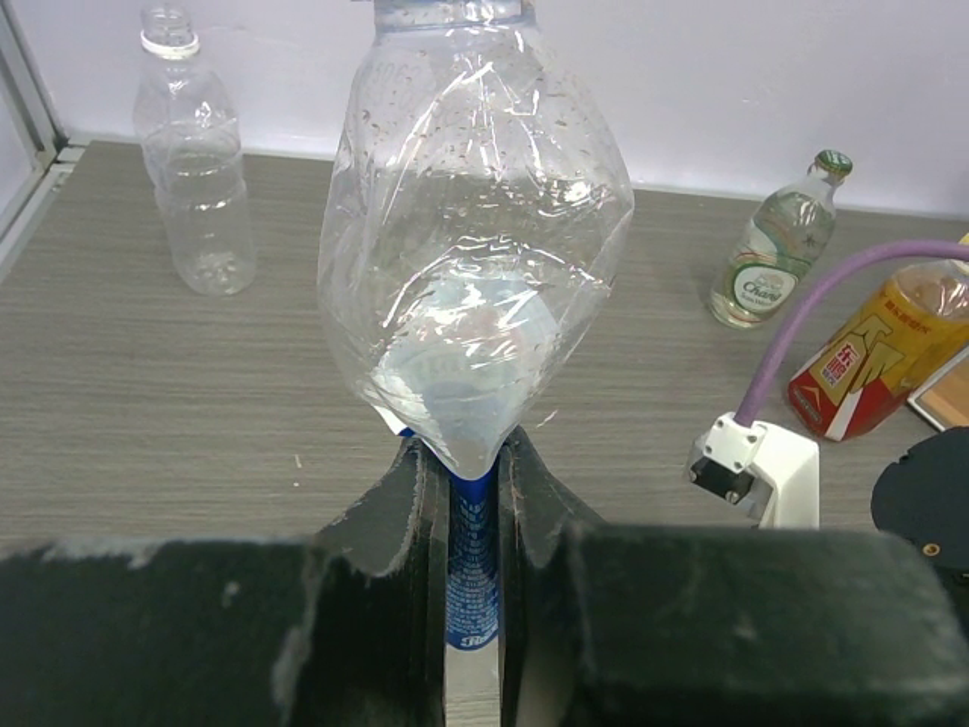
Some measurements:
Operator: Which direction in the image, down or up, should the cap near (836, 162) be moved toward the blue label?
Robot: Down
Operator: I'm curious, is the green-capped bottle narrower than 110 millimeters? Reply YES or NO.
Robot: YES
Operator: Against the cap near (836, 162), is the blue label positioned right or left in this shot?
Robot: Left
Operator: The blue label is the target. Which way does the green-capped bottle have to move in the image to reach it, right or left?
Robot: Left
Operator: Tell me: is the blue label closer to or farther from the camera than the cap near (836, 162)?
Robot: Closer
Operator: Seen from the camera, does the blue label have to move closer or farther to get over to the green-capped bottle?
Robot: Farther
